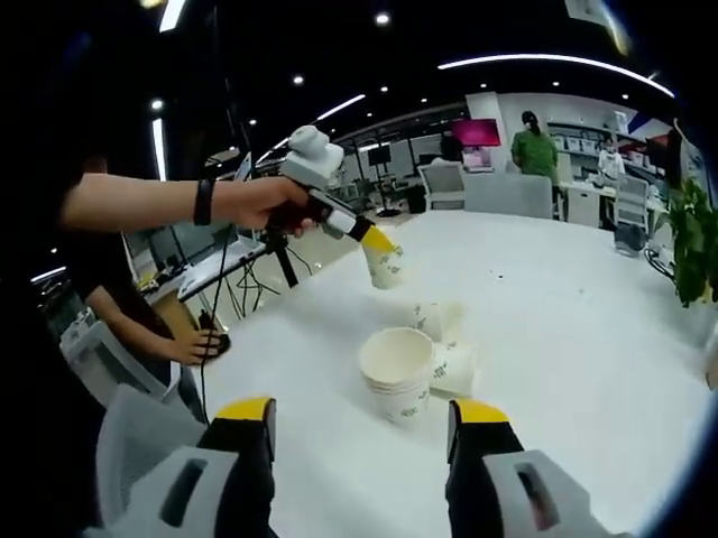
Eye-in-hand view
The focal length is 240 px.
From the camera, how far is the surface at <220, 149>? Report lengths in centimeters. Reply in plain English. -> Somewhere near 341.8 centimetres.
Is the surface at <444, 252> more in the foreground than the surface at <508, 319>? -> No
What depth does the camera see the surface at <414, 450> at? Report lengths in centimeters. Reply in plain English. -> Looks like 21.1 centimetres.
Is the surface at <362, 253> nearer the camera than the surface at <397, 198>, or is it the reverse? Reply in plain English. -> The surface at <362, 253> sits closer.
